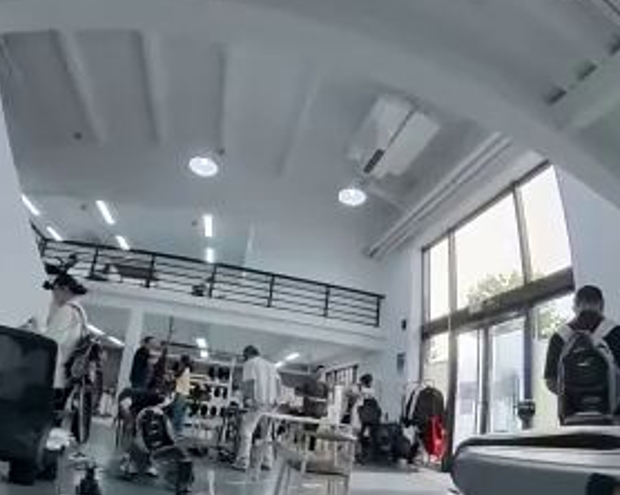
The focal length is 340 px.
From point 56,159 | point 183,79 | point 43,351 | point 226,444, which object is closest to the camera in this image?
point 43,351

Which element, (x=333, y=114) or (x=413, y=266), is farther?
(x=413, y=266)

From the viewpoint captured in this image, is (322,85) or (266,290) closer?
(322,85)

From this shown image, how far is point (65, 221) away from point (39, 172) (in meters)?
1.022

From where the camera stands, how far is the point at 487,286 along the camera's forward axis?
4785mm

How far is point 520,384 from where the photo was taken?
3.624 m

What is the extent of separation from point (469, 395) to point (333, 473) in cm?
344.3

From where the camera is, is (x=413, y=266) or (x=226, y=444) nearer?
(x=226, y=444)

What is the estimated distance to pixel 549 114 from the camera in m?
1.706

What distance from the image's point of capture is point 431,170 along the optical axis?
5.681 m

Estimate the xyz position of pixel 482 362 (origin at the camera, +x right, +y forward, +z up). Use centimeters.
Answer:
(253.5, 440.5, -153.9)

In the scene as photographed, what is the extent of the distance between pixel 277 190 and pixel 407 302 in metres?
3.130

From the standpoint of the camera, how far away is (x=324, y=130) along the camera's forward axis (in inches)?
207.90

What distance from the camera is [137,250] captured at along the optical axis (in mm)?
5963

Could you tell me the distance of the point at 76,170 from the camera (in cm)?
534.3

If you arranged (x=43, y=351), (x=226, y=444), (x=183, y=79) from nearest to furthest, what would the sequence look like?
(x=43, y=351) → (x=226, y=444) → (x=183, y=79)

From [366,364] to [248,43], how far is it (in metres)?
5.710

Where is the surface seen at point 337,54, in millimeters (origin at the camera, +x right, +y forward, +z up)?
(129, 1516, 877)

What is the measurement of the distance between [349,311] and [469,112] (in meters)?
5.143

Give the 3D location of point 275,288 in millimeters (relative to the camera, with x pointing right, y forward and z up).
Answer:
(-646, 6286, -759)

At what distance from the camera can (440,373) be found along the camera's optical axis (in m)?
5.155

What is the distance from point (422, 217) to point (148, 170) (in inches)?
188.12

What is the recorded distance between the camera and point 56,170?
5246mm
